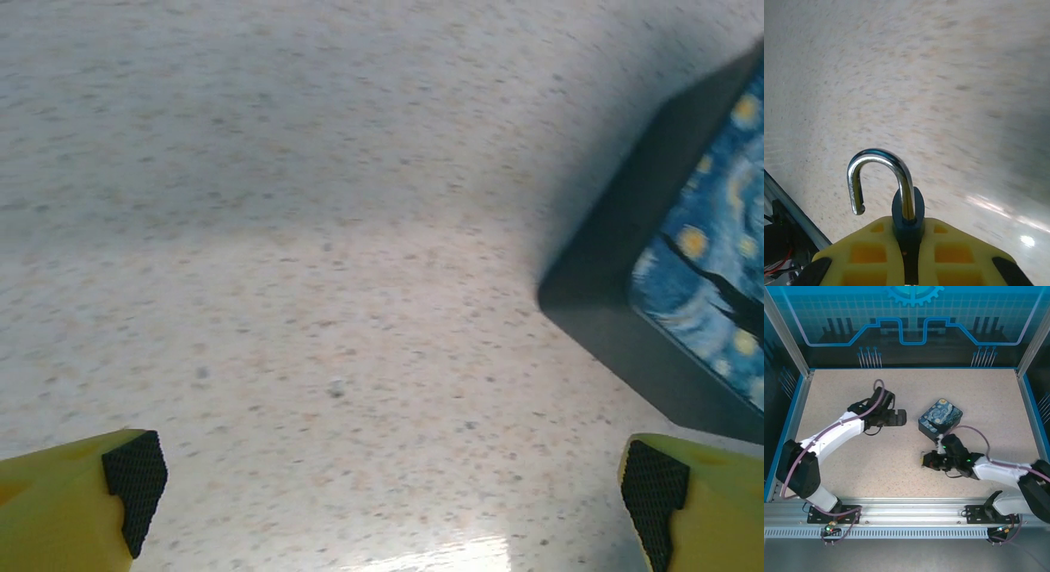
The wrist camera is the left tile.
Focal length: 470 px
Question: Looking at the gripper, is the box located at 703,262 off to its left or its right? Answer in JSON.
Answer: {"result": "right"}

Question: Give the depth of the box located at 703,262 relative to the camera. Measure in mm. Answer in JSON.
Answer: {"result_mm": 190}

